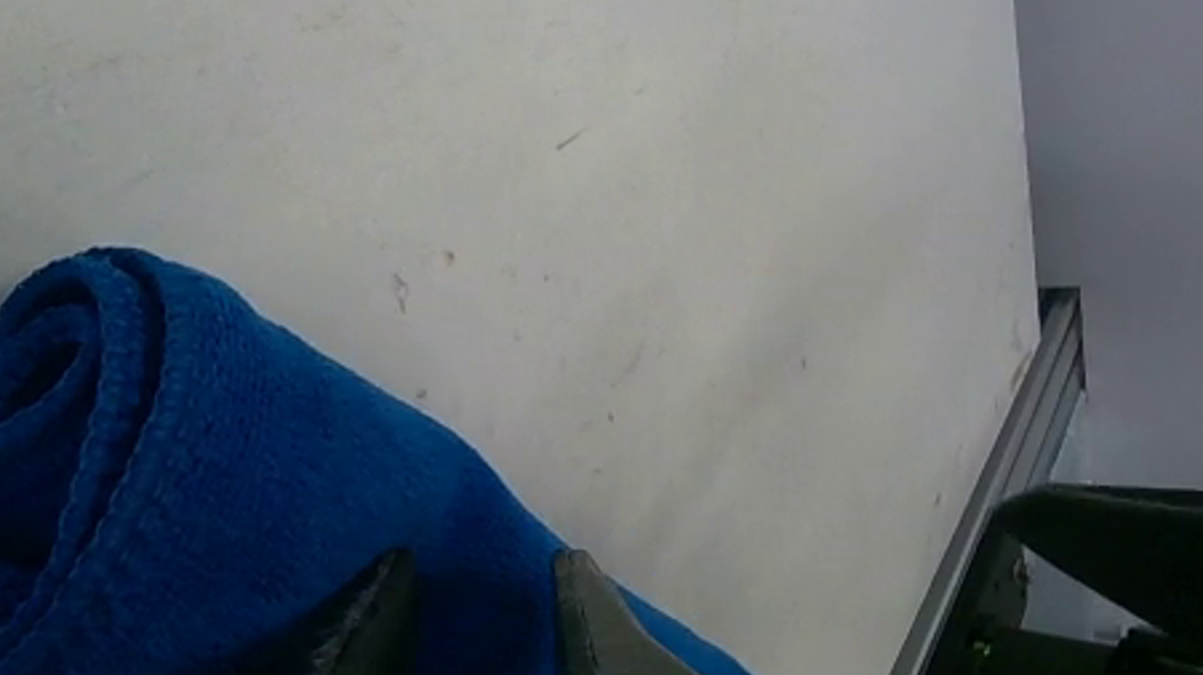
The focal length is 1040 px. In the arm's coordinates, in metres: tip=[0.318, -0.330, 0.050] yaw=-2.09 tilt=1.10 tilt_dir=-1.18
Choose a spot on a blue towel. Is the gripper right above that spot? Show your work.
Blue towel: at (145, 478)
Spot straight below the gripper: (482, 564)
Offset right in the image ≈ -0.053 m
Offset up in the image ≈ 0.019 m
Image right, in the arm's axes = (cos(yaw), sin(yaw)) = (cos(-2.09), sin(-2.09)) = (-0.496, -0.868)
Image up, in the arm's axes = (-sin(yaw), cos(yaw)) = (0.868, -0.496)
Move = offset right * image right + offset up * image up = -0.053 * (-0.496, -0.868) + 0.019 * (0.868, -0.496) = (0.043, 0.037) m
New position = tip + move = (0.318, -0.330) + (0.043, 0.037) = (0.361, -0.293) m
Distance to move = sqrt(0.043^2 + 0.037^2) = 0.057 m
Lined up (within 0.02 m)? 0.057 >= 0.02, so no
